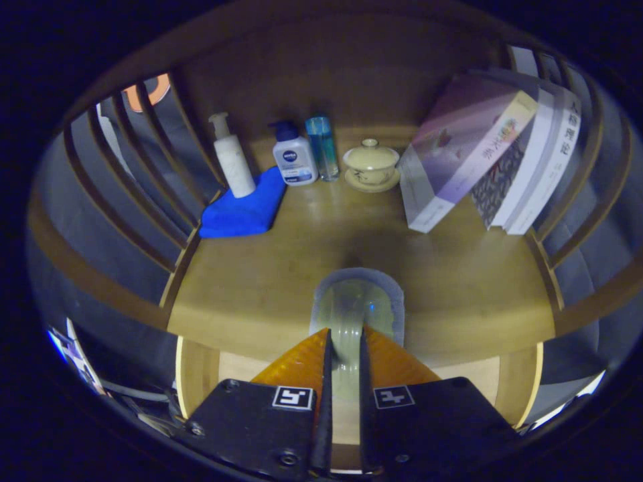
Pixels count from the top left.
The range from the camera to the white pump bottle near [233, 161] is 32 centimeters.
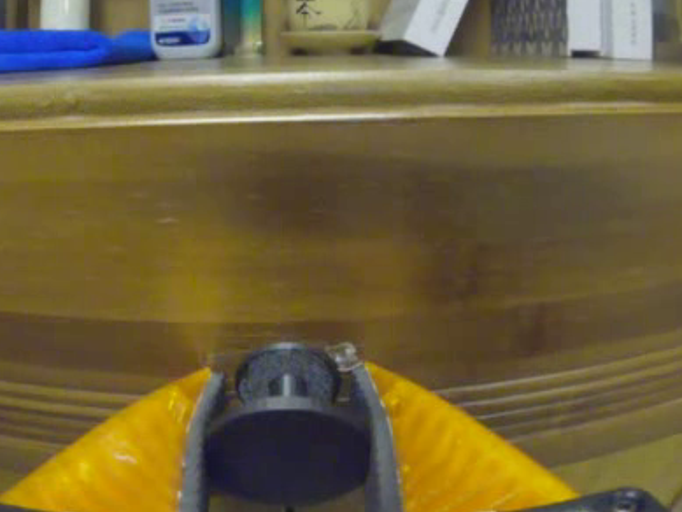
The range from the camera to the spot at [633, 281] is 17 centimeters.
